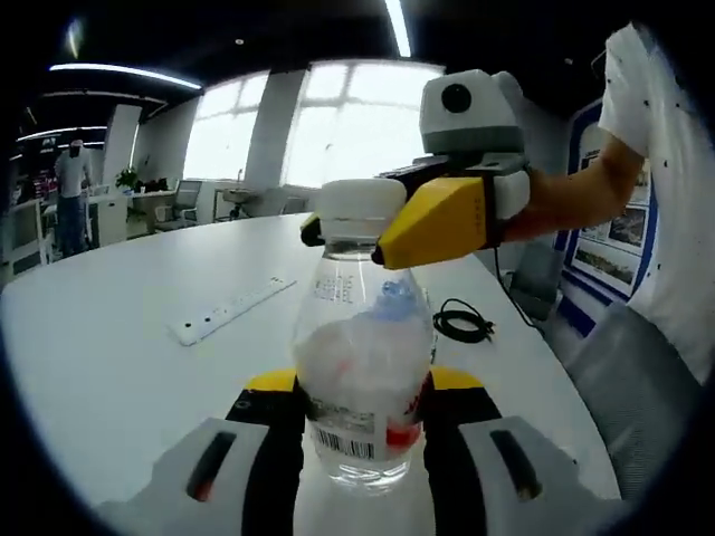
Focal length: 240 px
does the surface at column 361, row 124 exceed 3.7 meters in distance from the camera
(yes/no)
no
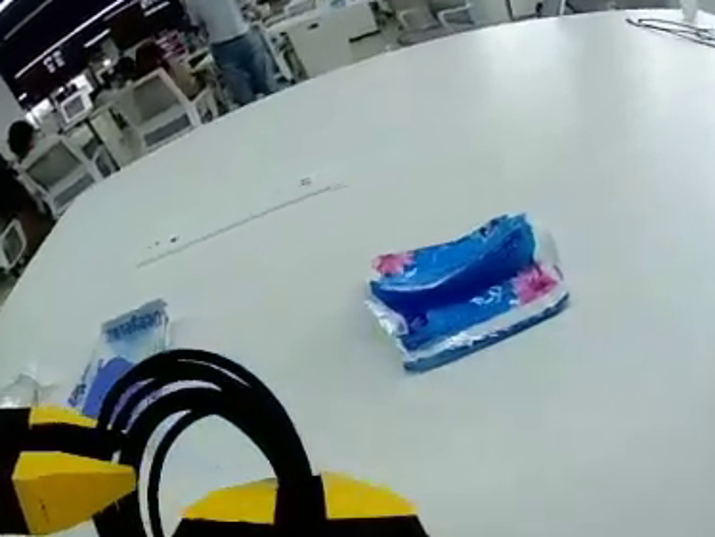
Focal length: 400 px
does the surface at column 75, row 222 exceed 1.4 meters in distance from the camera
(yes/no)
no
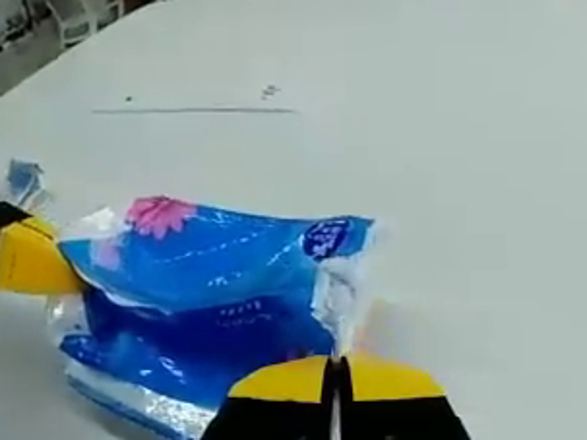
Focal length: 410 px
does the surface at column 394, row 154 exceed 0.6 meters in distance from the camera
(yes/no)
no
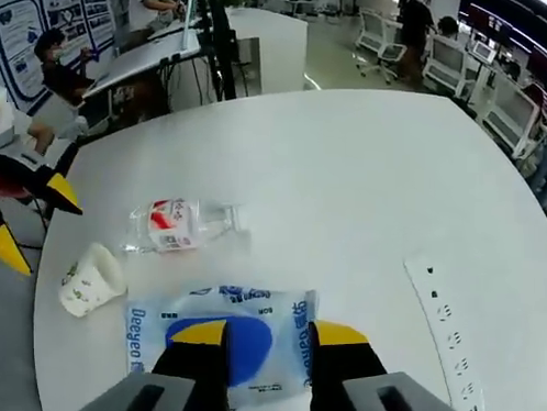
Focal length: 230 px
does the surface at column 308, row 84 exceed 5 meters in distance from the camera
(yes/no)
no
